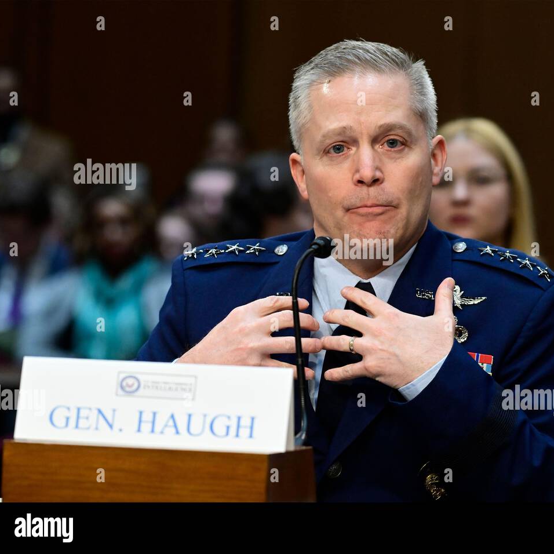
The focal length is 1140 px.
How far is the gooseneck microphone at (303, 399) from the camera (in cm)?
204.5
